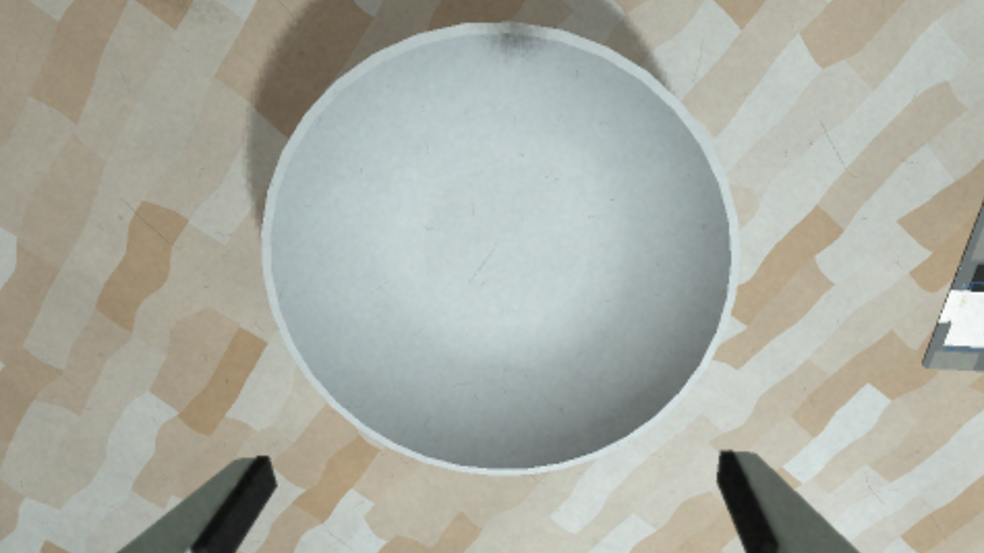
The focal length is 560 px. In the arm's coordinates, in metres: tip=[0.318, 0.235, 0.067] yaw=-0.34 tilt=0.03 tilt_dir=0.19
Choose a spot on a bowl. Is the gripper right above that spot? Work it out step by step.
Bowl: at (500, 249)
Going straight down, the gripper lands at: (513, 234)
Error right in the image ≈ -0.005 m
Error up in the image ≈ -0.006 m
Image right, in the arm's axes = (cos(yaw), sin(yaw)) = (cos(-0.34), sin(-0.34)) = (0.943, -0.333)
Image up, in the arm's axes = (-sin(yaw), cos(yaw)) = (0.333, 0.943)
Move = error right × image right + error up × image up = -0.005 × (0.943, -0.333) + (-0.006) × (0.333, 0.943) = (-0.007, -0.004) m
Target = tip + move = (0.318, 0.235) + (-0.007, -0.004) = (0.311, 0.231) m
Length of the move = √((-0.007)² + (-0.004)²) = 0.008 m
Lined up (within 0.02 m)? 0.008 < 0.02, so yes
